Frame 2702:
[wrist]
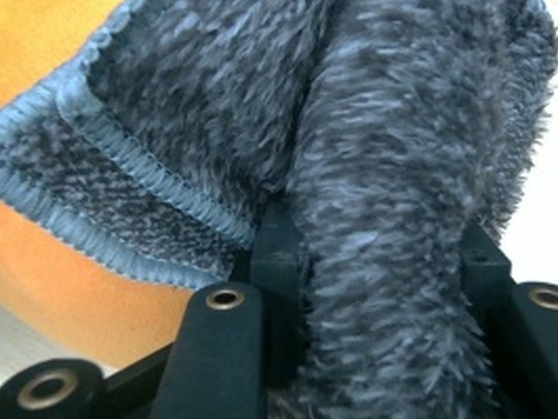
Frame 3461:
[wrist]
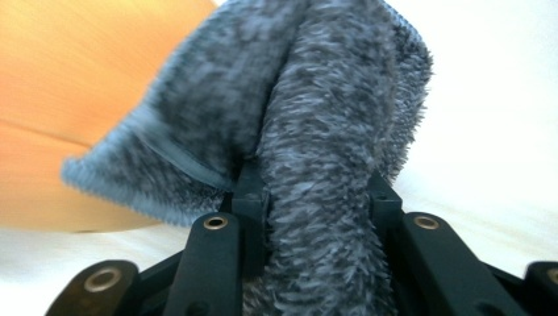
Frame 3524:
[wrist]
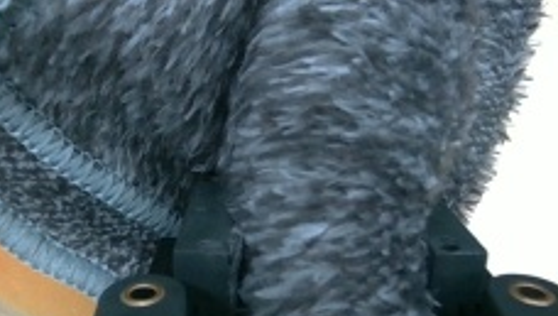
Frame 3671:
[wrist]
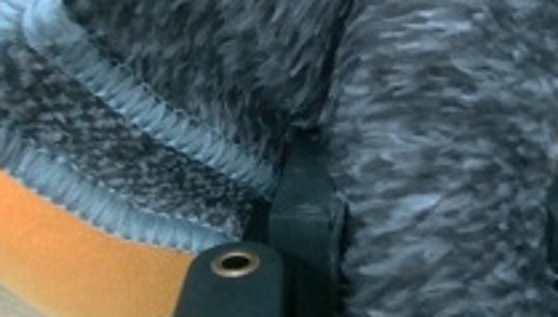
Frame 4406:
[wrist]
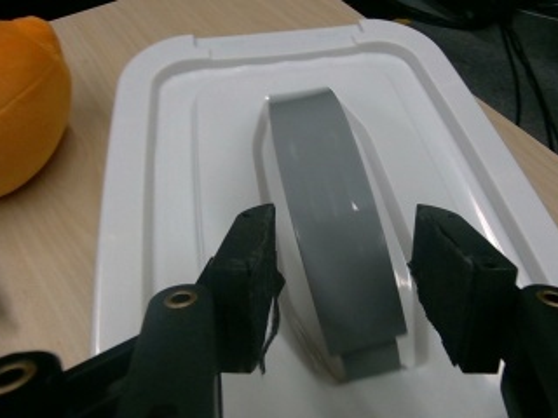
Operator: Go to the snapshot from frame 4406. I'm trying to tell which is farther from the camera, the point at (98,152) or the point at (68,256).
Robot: It's the point at (98,152).
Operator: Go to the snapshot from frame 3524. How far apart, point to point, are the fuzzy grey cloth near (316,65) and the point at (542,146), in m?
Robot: approx 0.190 m
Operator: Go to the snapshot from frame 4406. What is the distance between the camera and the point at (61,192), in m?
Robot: Its depth is about 0.318 m.
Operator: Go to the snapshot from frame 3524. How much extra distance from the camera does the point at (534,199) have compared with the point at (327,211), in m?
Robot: 0.148 m behind.
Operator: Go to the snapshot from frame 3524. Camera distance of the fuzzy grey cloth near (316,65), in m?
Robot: I'd say 0.078 m.
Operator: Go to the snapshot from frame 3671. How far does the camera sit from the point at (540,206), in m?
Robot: About 0.074 m.
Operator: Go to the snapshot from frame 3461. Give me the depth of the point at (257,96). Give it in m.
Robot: Depth: 0.086 m.
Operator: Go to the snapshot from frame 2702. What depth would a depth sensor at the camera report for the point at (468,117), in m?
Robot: Looks like 0.080 m.
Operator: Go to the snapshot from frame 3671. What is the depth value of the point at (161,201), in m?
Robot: Approximately 0.092 m.
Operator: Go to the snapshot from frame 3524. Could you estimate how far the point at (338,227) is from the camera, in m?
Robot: Estimated at 0.073 m.
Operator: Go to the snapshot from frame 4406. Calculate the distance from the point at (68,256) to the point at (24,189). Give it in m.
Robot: Close to 0.080 m.
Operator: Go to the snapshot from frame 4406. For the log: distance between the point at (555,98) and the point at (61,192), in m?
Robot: The distance is about 1.568 m.
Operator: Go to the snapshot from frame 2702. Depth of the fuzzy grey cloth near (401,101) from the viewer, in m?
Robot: 0.077 m or so.
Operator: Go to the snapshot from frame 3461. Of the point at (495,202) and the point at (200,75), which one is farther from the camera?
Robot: The point at (495,202) is the farther one.
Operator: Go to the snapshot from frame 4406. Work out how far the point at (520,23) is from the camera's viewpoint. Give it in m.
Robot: 1.527 m.
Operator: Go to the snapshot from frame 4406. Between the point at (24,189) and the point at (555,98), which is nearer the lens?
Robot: That would be the point at (24,189).
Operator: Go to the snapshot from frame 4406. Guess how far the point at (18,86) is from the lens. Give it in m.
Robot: I'd estimate 0.266 m.
